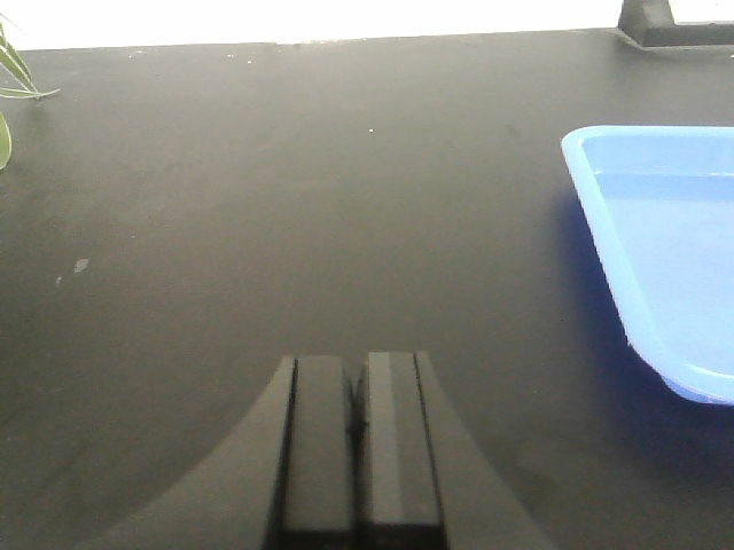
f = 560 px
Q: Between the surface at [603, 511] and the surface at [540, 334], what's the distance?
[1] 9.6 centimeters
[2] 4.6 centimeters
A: 1
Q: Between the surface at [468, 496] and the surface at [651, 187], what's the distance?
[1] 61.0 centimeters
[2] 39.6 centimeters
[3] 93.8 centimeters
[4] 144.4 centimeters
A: 2
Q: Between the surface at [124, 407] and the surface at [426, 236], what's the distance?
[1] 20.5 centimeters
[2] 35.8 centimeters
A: 1
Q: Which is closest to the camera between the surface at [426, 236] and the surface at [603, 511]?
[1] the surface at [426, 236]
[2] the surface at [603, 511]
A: 2
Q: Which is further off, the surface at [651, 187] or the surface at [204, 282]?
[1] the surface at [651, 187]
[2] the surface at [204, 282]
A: 1
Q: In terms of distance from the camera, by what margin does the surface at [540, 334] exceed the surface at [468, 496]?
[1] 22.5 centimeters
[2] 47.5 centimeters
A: 1
